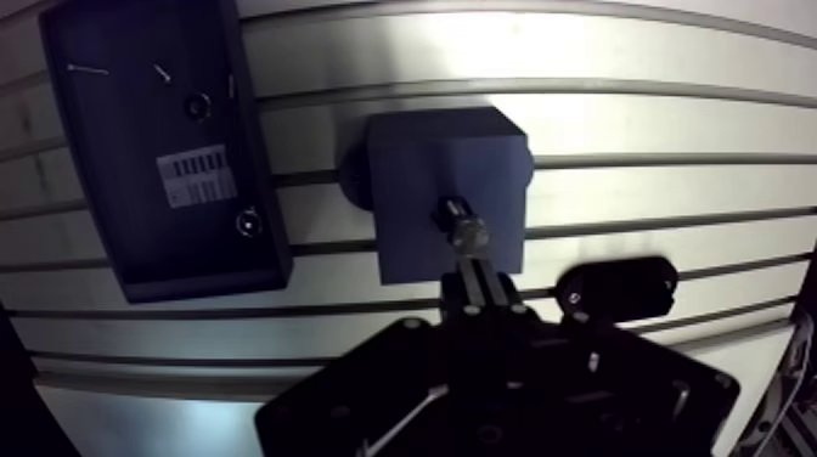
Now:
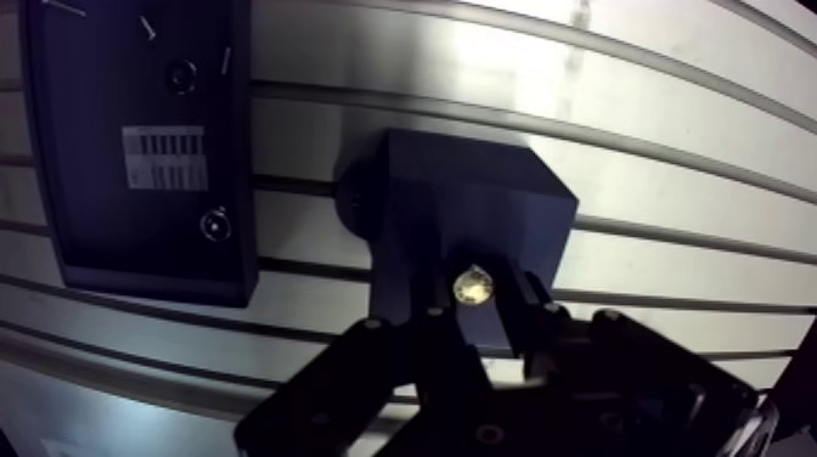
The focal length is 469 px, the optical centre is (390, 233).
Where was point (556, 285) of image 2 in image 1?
[553, 223]
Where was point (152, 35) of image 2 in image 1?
[167, 79]
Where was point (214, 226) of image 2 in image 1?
[248, 224]
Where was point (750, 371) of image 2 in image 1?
[769, 280]
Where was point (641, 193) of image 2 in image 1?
[610, 126]
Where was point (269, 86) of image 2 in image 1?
[271, 101]
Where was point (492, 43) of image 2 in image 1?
[445, 25]
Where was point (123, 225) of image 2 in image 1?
[170, 240]
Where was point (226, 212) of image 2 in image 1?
[255, 209]
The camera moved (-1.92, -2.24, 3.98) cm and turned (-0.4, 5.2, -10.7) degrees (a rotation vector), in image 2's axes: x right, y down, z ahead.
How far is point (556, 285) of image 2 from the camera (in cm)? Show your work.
Same point in image 1: (553, 223)
Lens distortion: small
With the camera's turn undone = (553, 223) rotated by (0.4, -5.2, 10.7) degrees = (506, 246)
Disparity in x = 506 − 556 = -50 px
Pixels from centre = 506 − 390 = 116 px
Depth = (focal length × move right − pixels from centre × move ahead) ÷ disparity = (469 × (-1.92) − 116 × 3.98) ÷ (-50) = (-900.48 − 461.68) ÷ (-50) = -1362.16 ÷ (-50) = 27.2 cm
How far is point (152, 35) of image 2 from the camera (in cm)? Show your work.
Same point in image 1: (167, 79)
Lens distortion: too large to triangulate
Depth ≈ 19.2 cm
